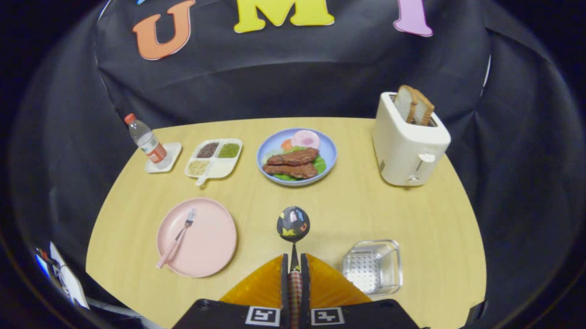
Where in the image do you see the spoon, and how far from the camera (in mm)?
(293,223), 164 mm

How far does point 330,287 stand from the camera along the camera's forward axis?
86 mm

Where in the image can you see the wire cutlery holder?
(372, 266)

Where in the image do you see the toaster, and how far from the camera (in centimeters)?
(409, 141), 31.4 centimeters

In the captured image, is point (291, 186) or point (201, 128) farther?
point (201, 128)

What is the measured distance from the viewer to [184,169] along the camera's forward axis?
0.53 meters

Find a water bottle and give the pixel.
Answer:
(145,140)

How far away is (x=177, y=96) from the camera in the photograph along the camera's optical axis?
692 millimetres

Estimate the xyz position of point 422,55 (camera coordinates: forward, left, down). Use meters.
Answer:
(0.481, -0.473, -0.478)

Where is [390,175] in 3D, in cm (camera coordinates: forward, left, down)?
(40.5, -22.3, 2.7)

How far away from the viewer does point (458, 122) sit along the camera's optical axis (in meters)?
0.60

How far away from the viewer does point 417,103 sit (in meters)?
0.34

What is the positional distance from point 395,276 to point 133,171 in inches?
34.64

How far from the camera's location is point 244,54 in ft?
1.89

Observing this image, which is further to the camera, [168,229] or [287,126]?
[287,126]

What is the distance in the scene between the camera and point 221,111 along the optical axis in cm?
75.9

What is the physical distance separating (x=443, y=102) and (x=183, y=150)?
3.431 feet

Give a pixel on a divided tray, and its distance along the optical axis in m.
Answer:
(215, 158), 0.524 m

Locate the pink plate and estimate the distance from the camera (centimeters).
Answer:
[197,238], 36.0 centimeters

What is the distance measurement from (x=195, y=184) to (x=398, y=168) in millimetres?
487

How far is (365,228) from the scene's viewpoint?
1.175 ft

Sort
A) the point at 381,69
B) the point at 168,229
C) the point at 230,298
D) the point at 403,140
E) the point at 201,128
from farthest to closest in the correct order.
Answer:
the point at 201,128, the point at 381,69, the point at 168,229, the point at 403,140, the point at 230,298

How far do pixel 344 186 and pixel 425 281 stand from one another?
0.32m
